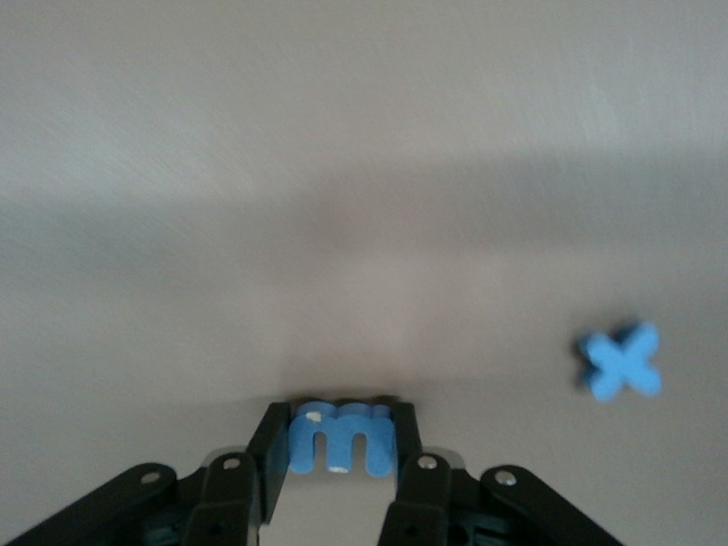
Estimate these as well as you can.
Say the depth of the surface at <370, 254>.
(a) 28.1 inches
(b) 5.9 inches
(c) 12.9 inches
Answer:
b
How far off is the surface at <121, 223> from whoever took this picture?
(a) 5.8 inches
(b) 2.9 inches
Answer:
a
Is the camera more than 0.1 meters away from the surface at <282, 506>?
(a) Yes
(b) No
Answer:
a
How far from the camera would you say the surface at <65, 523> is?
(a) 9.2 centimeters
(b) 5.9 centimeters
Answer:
a
